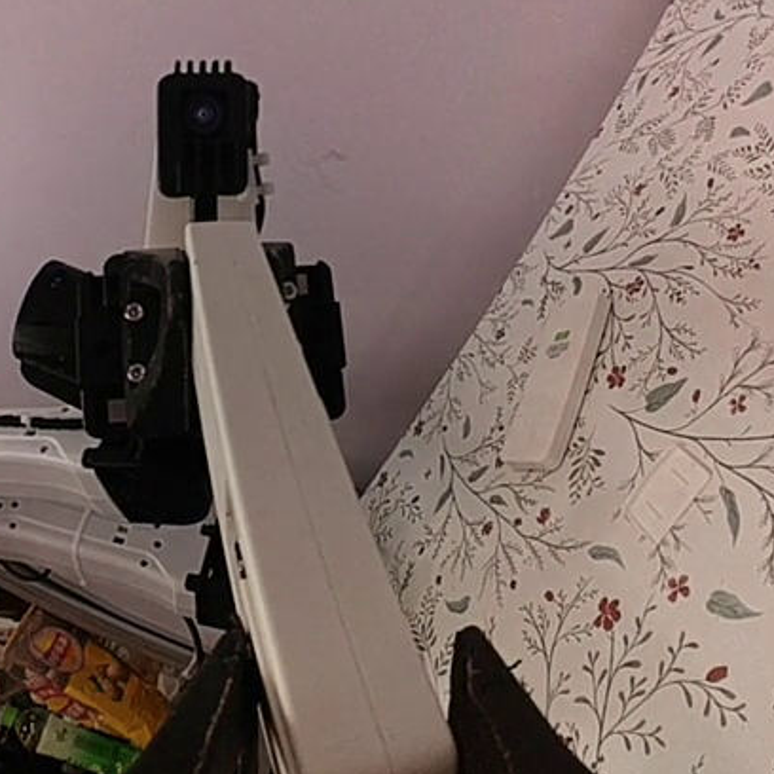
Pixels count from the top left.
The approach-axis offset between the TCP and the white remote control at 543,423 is 297 mm.
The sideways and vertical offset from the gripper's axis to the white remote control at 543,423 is 138 mm right and 157 mm down.
